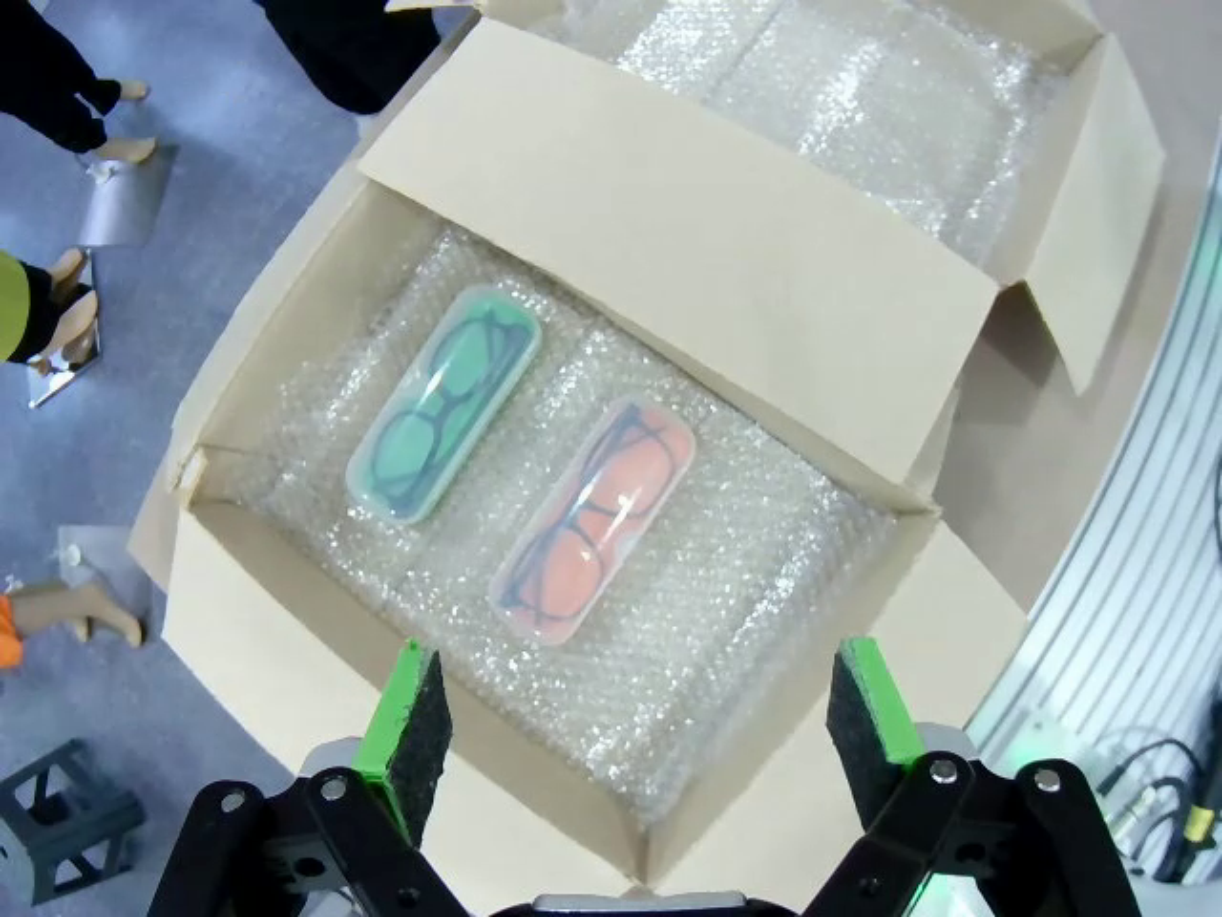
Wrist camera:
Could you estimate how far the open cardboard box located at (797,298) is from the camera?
Roughly 0.342 m.
